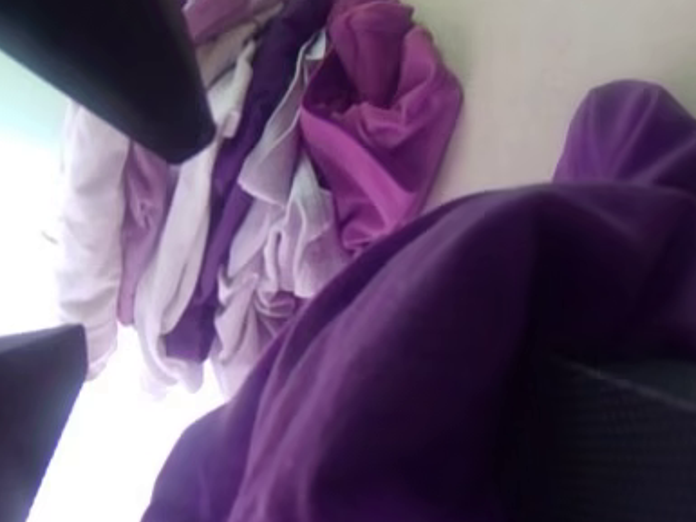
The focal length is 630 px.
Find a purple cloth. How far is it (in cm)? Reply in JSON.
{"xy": [380, 111], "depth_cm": 29.5}
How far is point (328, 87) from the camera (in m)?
0.332
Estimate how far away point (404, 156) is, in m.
0.293
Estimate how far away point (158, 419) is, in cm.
60.0
